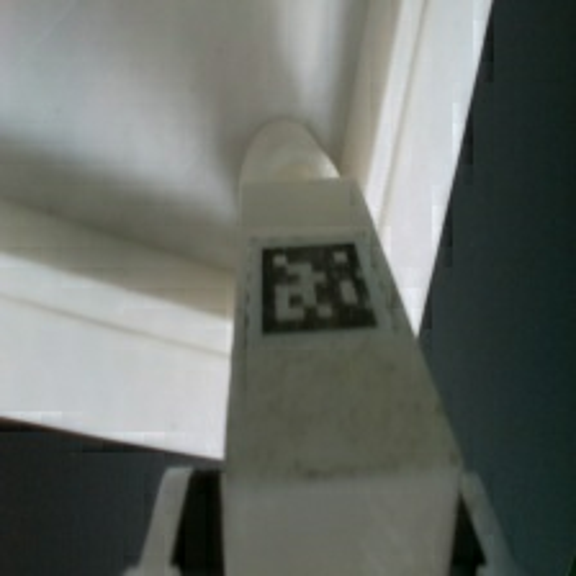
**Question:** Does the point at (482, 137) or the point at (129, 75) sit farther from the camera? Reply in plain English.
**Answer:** Of the point at (482, 137) and the point at (129, 75), the one with the larger depth is the point at (482, 137).

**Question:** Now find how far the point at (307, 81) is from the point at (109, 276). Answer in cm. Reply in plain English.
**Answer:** The Euclidean distance from the point at (109, 276) to the point at (307, 81) measures 7.4 cm.

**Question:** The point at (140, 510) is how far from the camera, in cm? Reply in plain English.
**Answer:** The depth at the point at (140, 510) is 16.2 cm.

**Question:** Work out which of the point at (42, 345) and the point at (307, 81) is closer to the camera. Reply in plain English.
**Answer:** Of the point at (42, 345) and the point at (307, 81), the lower depth value goes to the point at (42, 345).

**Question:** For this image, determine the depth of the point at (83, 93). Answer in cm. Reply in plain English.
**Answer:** The distance between the lens and the point at (83, 93) is 12.8 cm.

